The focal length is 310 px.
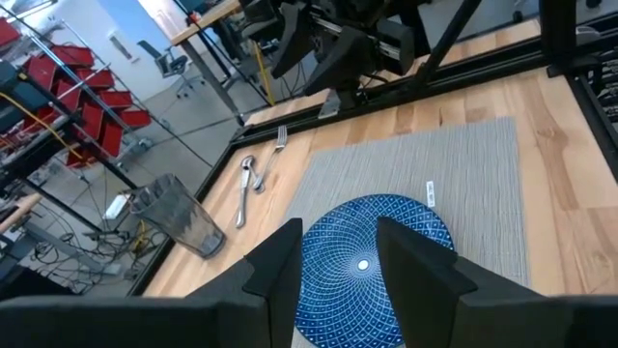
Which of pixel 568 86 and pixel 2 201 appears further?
pixel 2 201

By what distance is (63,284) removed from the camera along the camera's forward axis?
2353 millimetres

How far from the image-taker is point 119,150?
3574 millimetres

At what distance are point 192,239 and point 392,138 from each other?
0.402 meters

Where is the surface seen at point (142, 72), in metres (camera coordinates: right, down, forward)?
(-2.478, -1.523, 4.544)

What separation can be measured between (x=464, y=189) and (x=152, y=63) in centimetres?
517.5

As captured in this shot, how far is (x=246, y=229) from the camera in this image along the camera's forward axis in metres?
0.592

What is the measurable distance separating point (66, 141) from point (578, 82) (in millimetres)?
3184

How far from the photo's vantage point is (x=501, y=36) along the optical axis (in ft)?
2.111

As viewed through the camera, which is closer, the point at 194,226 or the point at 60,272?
the point at 194,226

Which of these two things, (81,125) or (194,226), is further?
(81,125)

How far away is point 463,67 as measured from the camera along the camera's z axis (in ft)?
1.995

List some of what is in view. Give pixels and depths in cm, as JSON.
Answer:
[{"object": "plate", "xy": [367, 261], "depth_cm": 40.3}]

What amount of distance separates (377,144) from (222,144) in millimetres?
2844

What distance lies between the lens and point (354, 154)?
0.598 meters

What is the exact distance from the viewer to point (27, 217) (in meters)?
2.141

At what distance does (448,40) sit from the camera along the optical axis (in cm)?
49.1

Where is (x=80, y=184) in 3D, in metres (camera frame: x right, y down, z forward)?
(-2.593, 0.080, 3.474)
